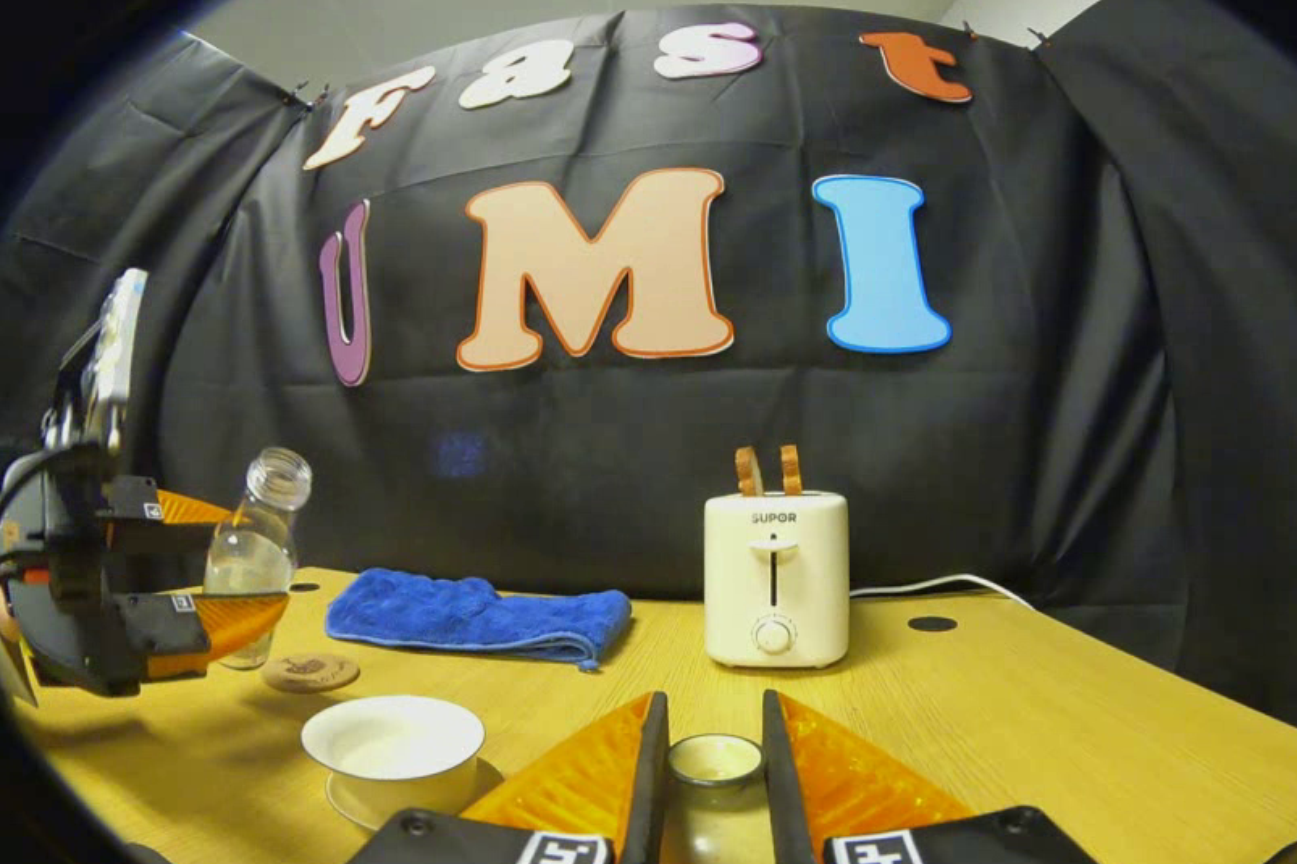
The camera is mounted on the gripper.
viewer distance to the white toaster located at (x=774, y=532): 42.2 cm
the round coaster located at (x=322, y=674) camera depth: 31.2 cm
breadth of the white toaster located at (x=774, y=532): 12.6 cm
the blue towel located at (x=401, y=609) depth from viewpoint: 48.2 cm
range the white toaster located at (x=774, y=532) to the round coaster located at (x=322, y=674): 42.4 cm
